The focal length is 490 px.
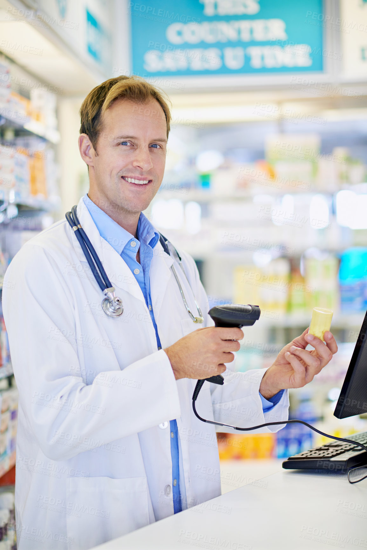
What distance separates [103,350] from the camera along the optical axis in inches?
50.9

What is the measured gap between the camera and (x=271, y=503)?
1.11m

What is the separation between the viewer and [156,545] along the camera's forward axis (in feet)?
3.01

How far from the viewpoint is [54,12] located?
7.78 ft

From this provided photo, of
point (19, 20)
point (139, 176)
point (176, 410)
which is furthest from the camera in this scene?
point (19, 20)

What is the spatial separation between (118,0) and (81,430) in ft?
9.81

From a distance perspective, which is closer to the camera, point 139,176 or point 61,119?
point 139,176

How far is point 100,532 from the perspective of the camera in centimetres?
122

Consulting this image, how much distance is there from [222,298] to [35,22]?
7.29ft

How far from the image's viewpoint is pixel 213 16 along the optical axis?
3.12 m

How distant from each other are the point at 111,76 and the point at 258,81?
971mm

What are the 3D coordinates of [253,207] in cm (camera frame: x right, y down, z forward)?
(51, -50, 357)

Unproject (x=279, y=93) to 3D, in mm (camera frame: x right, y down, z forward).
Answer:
(632, -1197, 3213)

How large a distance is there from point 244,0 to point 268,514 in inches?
121

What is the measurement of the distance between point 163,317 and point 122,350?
0.20 m

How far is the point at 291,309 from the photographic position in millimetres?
3494

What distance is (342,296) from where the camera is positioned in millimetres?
3488

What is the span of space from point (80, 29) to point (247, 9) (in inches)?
43.1

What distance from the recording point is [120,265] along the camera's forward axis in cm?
142

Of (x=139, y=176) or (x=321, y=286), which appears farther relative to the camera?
(x=321, y=286)

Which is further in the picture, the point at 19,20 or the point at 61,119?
the point at 61,119

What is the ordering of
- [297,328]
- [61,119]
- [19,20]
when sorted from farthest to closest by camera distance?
[297,328], [61,119], [19,20]

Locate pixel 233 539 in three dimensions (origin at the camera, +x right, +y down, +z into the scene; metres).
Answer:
(0.10, 0.51, 0.93)
